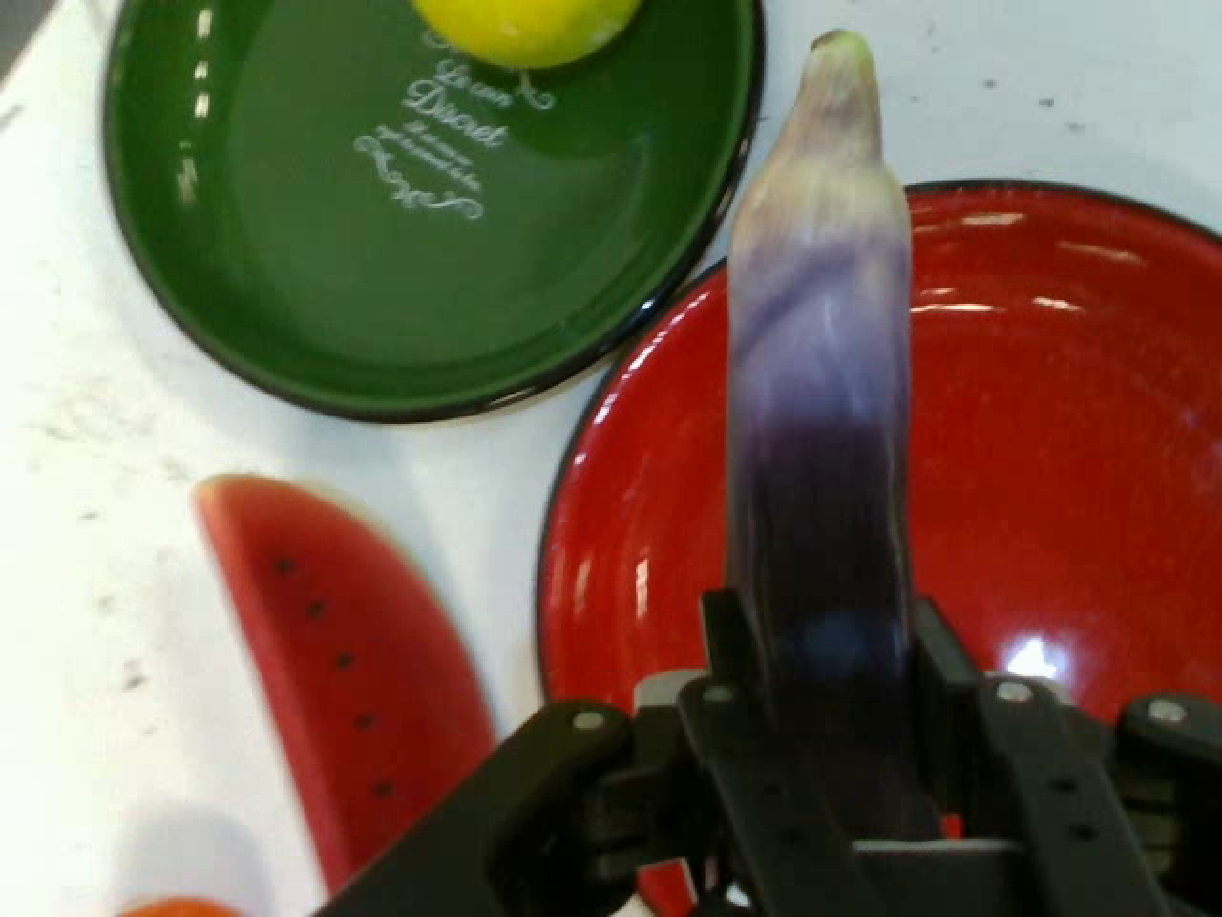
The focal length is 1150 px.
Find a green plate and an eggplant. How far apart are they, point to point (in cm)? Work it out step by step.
Green plate: pixel (289, 266), depth ≈ 40.6 cm
Eggplant: pixel (823, 383), depth ≈ 15.5 cm
Gap in the image plane ≈ 15.2 cm
Depth gap = 40.6 - 15.5 = 25.1 cm
Distance = √(gap in the image plane² + depth gap²) = √(15.2² + 25.1²) = 29.3 cm
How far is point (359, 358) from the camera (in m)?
0.391
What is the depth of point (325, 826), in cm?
30.8
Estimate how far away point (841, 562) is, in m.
0.156
